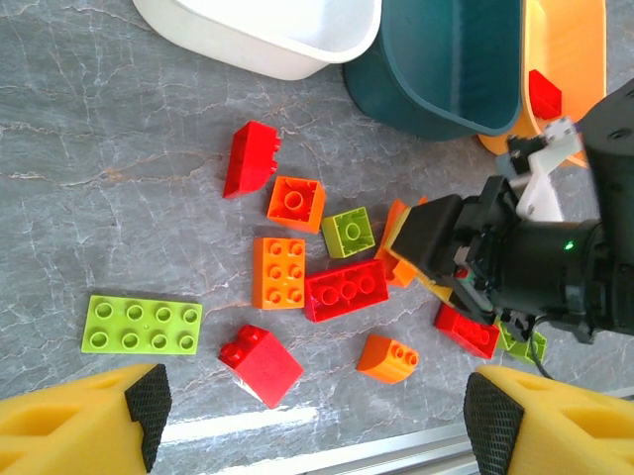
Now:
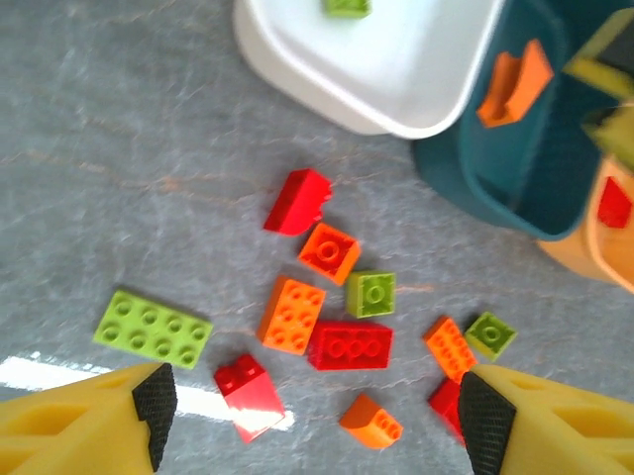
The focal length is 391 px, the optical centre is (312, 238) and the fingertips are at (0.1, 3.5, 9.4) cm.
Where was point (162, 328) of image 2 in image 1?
[151, 319]
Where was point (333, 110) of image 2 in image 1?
[255, 57]
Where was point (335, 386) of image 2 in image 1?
[342, 334]
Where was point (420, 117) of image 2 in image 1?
[343, 41]
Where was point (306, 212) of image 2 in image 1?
[260, 166]
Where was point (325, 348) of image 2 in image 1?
[319, 300]
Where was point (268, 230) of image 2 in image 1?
[229, 196]
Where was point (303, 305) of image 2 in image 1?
[288, 258]
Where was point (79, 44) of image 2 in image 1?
out of view
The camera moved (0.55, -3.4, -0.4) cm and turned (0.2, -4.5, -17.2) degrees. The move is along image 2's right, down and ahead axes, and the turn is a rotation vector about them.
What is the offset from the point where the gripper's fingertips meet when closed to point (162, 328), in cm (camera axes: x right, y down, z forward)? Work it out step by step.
In image 1: (151, 319)
Lens distortion: small
With the camera's turn undone = (151, 319) rotated by (-0.2, 4.5, 17.2) degrees = (169, 273)
Parallax in y = 273 - 328 = -55 px
Pixels from centre = 273 - 238 = 35 px
Depth = (focal length * move down - pixels from centre * move ahead) / parallax = (391 * (-3.4) - 35 * (-0.4)) / (-55) = (-1329.4 - (-14)) / (-55) = -1315.4 / (-55) = 23.9 cm
Right of the camera = (x - centre x) * depth / focal length = (162 - 312) * 23.9 / 391 = -9.2 cm
Down from the camera = (y - centre y) * depth / focal length = (328 - 238) * 23.9 / 391 = 5.5 cm
From the fingertips = (right, down, depth) - fingertips = (-9.2, 5.5, 23.9) - (0.1, 3.5, 9.4) = (-9.3, 2.0, 14.5) cm
Between the fingers? no
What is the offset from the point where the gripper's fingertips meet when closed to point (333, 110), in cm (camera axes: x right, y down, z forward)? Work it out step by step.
In image 1: (255, 57)
Lens distortion: small
With the camera's turn undone = (255, 57) rotated by (-0.2, 4.5, 17.2) degrees = (341, 55)
Parallax in y = 55 - 110 = -55 px
Pixels from centre = 55 - 238 = -183 px
Depth = (focal length * move down - pixels from centre * move ahead) / parallax = (391 * (-3.4) - (-183) * (-0.4)) / (-55) = (-1329.4 - 73.2) / (-55) = -1402.6 / (-55) = 25.5 cm
Right of the camera = (x - centre x) * depth / focal length = (333 - 312) * 25.5 / 391 = 1.4 cm
Down from the camera = (y - centre y) * depth / focal length = (110 - 238) * 25.5 / 391 = -8.3 cm
From the fingertips = (right, down, depth) - fingertips = (1.4, -8.3, 25.5) - (0.1, 3.5, 9.4) = (1.3, -11.8, 16.1) cm
Between the fingers? no
